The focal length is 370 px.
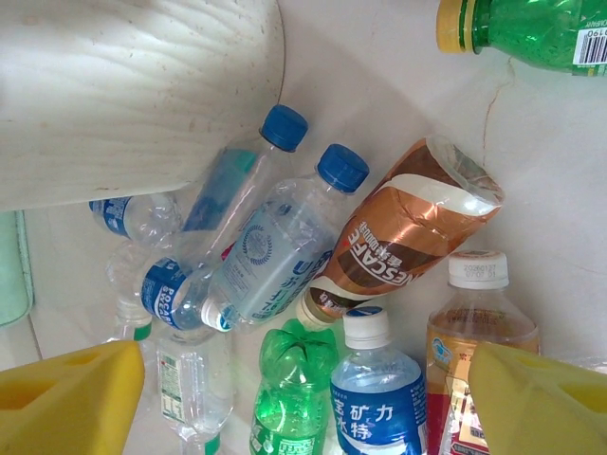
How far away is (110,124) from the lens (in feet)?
0.67

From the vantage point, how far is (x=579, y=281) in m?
0.21

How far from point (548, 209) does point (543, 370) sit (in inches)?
6.59

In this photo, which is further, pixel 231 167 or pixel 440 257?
pixel 231 167

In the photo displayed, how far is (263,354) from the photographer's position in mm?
282

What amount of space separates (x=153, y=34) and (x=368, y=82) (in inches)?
5.61

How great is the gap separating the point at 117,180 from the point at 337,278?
0.16 metres

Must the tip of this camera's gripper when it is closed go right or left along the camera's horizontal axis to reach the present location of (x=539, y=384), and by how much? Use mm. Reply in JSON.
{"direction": "right", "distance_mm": 43}

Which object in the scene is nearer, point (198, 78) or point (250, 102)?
point (198, 78)

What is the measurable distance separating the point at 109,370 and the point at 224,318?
9.08 inches

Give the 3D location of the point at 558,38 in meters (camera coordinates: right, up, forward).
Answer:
(0.111, 0.082, 0.159)

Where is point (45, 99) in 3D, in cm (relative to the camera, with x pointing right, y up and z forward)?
(-11.7, 5.9, 16.9)

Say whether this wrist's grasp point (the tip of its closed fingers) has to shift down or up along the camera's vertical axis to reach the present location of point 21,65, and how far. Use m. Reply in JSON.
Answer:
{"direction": "up", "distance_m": 0.101}

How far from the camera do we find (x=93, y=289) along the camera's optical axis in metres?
0.54

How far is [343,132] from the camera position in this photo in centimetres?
27.8

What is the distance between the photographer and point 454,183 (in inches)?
7.03

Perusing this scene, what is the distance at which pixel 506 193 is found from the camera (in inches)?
8.72

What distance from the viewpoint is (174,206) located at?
1.147ft

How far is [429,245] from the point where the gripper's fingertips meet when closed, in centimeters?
12.6

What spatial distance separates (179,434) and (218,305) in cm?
16.1

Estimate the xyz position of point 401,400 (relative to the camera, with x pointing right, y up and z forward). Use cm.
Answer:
(6.0, -10.4, 22.3)

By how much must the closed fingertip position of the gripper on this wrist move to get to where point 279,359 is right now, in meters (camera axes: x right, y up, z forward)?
(-0.018, -0.063, 0.179)

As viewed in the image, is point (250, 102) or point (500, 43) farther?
point (250, 102)

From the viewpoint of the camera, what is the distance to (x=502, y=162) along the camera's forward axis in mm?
221

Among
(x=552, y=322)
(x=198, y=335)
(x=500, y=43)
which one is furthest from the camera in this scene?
(x=198, y=335)

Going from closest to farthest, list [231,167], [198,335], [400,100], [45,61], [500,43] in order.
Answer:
[45,61] < [500,43] < [400,100] < [231,167] < [198,335]

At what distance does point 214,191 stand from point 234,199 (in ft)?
0.08
